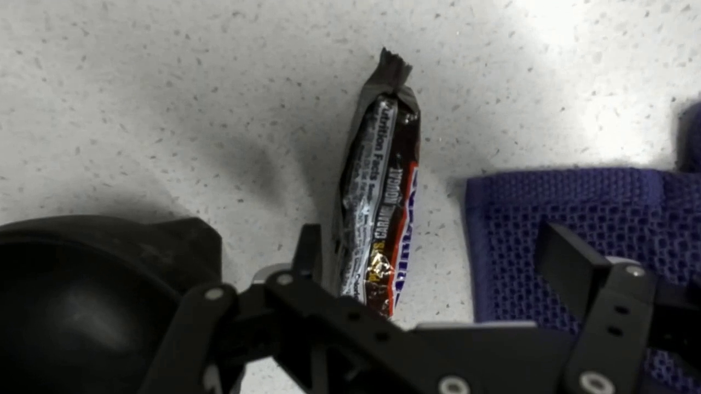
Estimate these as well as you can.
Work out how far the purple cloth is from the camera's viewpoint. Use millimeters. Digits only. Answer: 168
